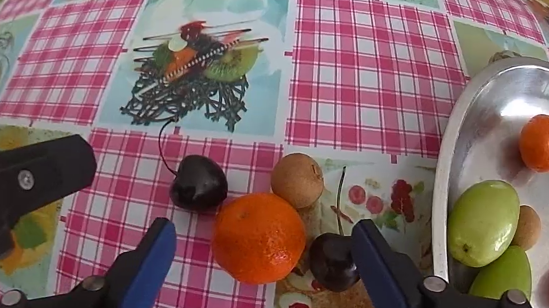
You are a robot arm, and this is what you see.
Question: Does the metal bowl seen at (505,96) need moving right or left to be centred horizontally in the frame?
Answer: left

Question: Given that the metal bowl seen at (505,96) won't move, must the orange seen at (259,233) go left or right to reach it?
Answer: right

Question: With the orange seen at (259,233) as the reference, is the metal bowl seen at (505,96) down or up on screen?
Answer: up

Question: If the gripper fingers can only open to 1.7cm, is the orange seen at (259,233) too wide to fit between them?
Answer: Yes.

